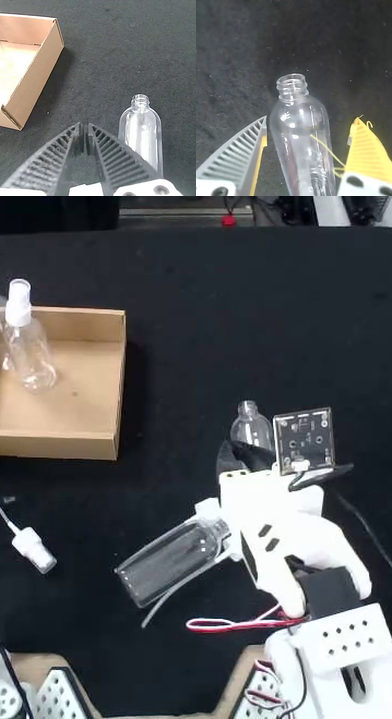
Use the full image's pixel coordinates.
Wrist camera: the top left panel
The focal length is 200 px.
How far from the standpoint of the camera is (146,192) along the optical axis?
0.076 meters

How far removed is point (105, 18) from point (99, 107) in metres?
0.174

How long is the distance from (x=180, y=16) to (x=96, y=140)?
11.59 inches

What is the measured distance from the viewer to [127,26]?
0.327m

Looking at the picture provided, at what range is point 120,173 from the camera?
90 mm

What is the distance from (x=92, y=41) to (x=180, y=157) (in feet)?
0.684

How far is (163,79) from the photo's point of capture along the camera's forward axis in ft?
0.861

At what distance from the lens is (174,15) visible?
1.076 feet

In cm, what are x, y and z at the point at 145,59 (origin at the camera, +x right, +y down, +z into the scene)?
(6.8, -5.5, 28.5)

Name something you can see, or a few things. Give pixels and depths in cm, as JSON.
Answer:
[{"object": "upright uncapped bottle", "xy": [140, 130], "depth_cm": 18.8}]

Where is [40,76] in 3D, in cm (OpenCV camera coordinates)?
(-7.7, -2.9, 27.0)

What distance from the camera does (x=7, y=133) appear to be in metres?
0.247

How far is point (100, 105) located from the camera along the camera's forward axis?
0.254 metres

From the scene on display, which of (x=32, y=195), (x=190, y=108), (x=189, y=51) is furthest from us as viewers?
(x=189, y=51)

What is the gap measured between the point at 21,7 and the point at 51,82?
0.677 feet

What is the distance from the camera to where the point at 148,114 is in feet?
0.642

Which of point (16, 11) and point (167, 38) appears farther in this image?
point (16, 11)

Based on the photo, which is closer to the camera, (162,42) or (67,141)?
(67,141)
